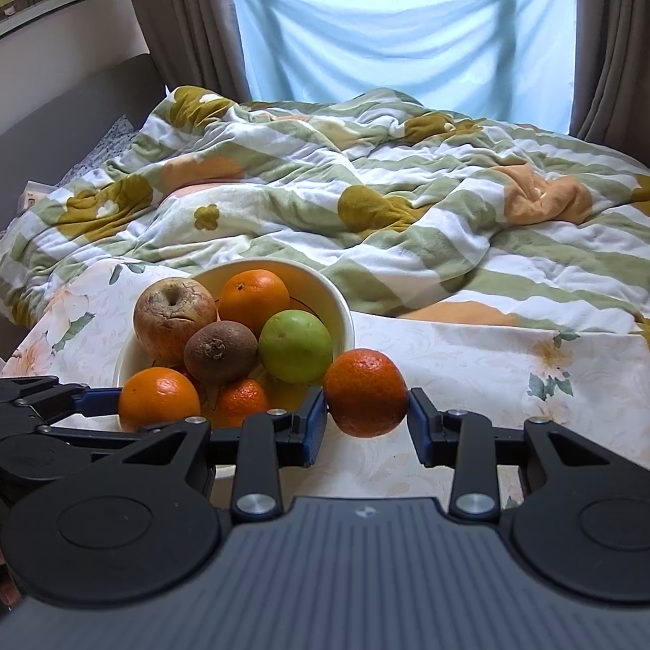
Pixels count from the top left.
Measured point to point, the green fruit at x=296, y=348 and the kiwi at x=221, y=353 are 48 mm apart.
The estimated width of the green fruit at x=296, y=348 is 49 mm.
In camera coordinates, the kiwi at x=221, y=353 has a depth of 221 mm.
